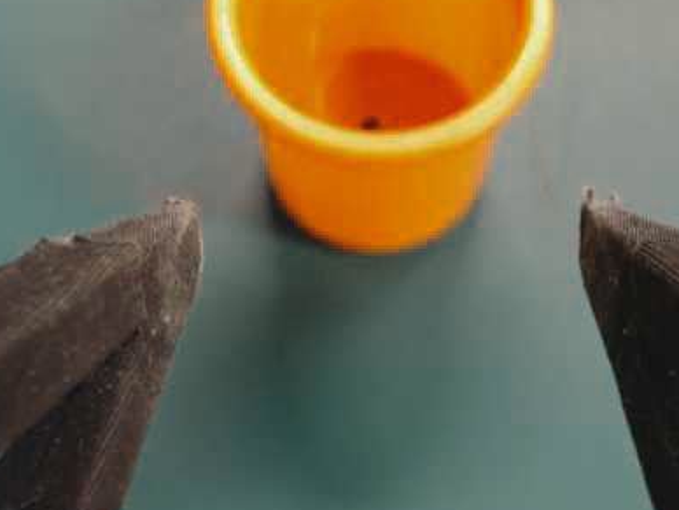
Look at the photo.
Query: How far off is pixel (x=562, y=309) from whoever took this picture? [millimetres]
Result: Approx. 209 millimetres.
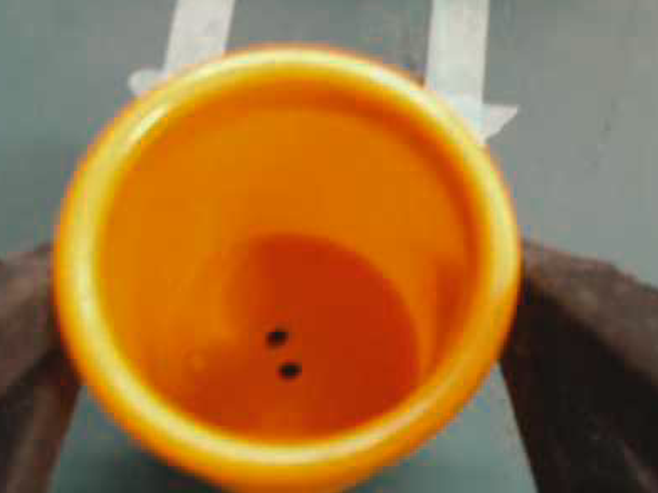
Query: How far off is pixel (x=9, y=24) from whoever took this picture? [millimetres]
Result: Approx. 201 millimetres.
